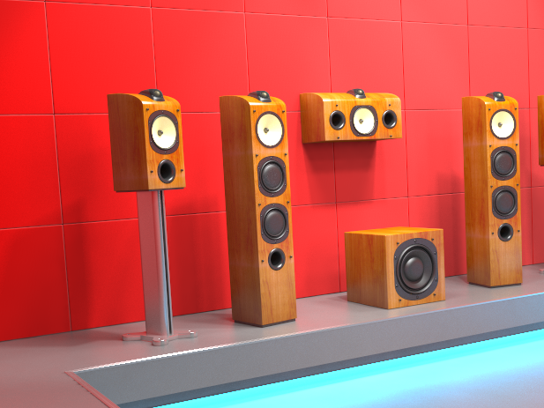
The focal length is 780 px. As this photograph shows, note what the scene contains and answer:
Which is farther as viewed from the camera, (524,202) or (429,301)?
(524,202)

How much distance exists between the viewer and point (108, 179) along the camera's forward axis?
369 cm

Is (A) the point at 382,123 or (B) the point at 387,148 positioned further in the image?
(B) the point at 387,148

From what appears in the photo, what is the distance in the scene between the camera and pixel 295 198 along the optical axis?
13.7ft

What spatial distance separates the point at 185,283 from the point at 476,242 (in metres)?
1.62

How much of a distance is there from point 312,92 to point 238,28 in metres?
0.50

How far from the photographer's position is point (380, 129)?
4.17 meters

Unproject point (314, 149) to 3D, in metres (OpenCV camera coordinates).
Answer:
(0.23, -0.29, 4.24)

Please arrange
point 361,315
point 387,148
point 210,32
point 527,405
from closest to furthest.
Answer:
point 527,405, point 361,315, point 210,32, point 387,148

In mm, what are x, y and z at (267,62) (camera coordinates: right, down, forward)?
(-23, -733, 4095)

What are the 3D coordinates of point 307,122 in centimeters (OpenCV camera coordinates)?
(19, -43, 414)

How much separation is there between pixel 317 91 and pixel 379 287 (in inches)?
45.2

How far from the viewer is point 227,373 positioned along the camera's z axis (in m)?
3.12

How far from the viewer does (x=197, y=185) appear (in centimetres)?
391

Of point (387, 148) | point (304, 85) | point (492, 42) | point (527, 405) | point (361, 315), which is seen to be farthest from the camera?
point (492, 42)

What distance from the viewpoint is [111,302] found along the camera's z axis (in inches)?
146

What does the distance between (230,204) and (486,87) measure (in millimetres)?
2081

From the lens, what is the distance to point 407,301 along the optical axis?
378 centimetres

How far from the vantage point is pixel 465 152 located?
4.36 meters

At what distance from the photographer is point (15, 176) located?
349 centimetres

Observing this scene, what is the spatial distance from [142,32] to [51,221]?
997 mm

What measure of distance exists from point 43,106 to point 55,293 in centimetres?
85

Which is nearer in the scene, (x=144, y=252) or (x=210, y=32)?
(x=144, y=252)
